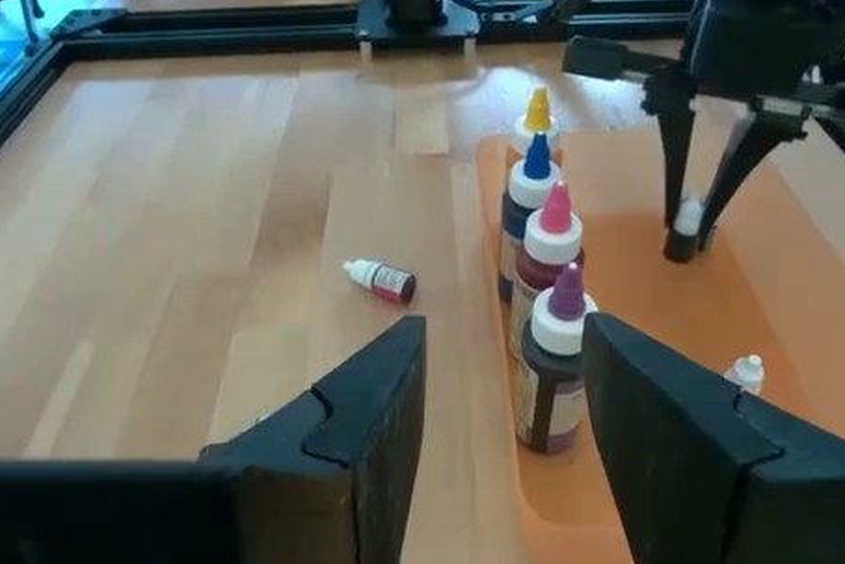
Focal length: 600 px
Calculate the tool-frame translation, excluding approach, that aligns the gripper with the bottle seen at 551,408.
3.4cm to the right, 11.3cm down
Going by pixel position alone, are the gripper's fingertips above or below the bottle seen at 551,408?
above
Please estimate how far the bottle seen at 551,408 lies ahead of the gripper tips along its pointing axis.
13.9cm
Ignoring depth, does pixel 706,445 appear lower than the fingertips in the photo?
yes
